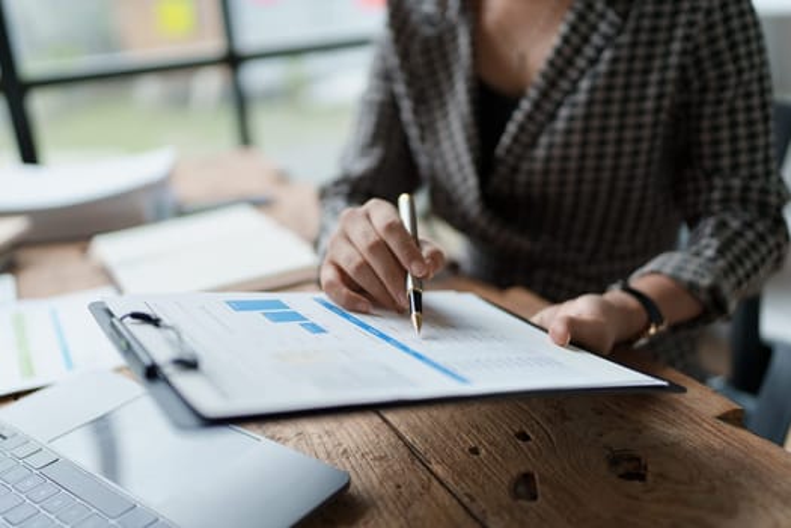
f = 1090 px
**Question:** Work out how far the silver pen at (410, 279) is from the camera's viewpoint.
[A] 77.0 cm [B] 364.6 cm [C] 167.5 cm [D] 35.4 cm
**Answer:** A

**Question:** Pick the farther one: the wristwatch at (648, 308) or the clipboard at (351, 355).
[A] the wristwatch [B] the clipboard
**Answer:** A

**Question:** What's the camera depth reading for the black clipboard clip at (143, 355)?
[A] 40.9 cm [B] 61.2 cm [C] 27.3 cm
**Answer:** B

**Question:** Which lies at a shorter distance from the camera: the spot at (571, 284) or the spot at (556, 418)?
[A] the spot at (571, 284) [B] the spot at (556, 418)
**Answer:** B

